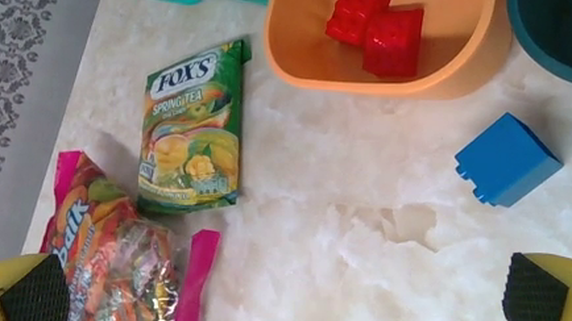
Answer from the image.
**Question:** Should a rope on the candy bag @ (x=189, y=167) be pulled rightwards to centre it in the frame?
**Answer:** yes

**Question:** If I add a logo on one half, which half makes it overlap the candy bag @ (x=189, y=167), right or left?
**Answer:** left

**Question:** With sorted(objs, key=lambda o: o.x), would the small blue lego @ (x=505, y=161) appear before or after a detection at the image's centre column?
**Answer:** after

